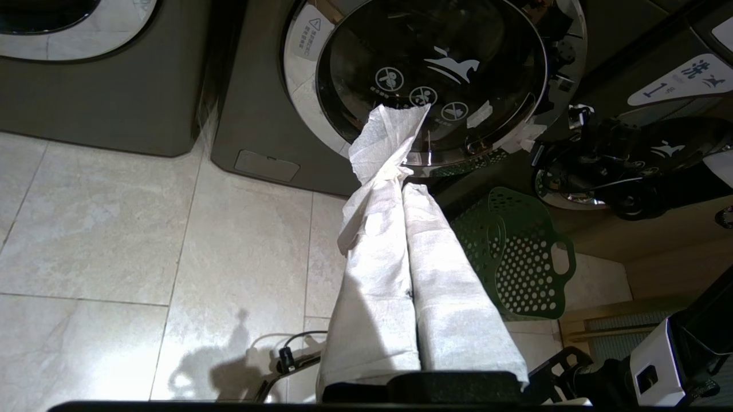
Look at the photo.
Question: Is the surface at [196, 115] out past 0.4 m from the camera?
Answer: yes

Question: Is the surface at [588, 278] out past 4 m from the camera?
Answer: no

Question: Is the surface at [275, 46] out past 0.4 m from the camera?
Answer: yes

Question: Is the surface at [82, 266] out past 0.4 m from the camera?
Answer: yes

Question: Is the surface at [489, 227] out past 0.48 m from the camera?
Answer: yes

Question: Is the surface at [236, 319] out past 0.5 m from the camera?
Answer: yes

